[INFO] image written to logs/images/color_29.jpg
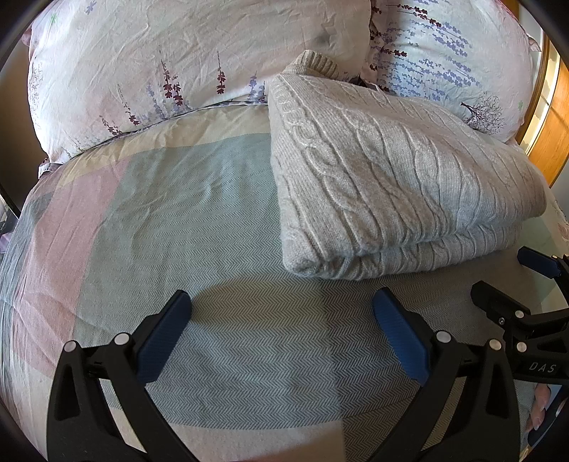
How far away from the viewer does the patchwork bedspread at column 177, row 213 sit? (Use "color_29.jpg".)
around 16.3 centimetres
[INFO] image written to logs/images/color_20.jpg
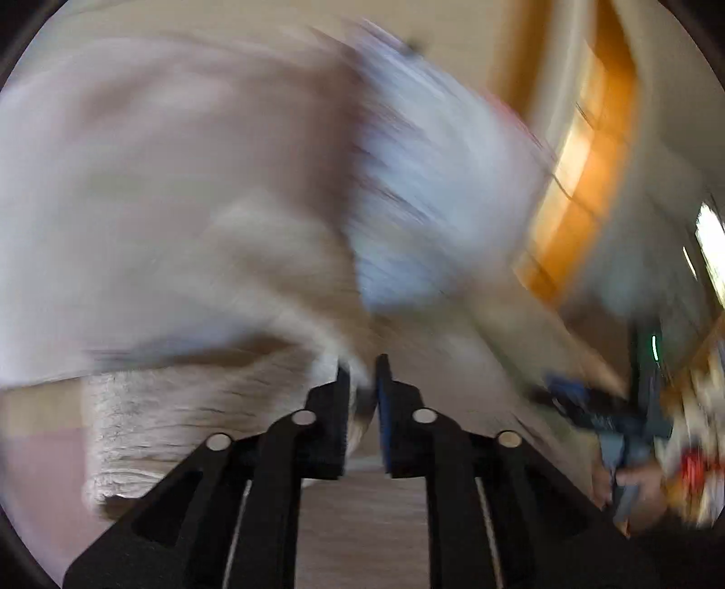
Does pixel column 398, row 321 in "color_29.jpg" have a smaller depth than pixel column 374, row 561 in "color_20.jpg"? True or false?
true
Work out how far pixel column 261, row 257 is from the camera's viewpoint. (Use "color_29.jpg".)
around 14.5 centimetres
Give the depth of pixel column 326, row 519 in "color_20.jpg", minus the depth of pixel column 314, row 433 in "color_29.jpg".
10.9 centimetres
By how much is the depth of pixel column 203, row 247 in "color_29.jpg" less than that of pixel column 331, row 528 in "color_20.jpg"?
4.5 centimetres
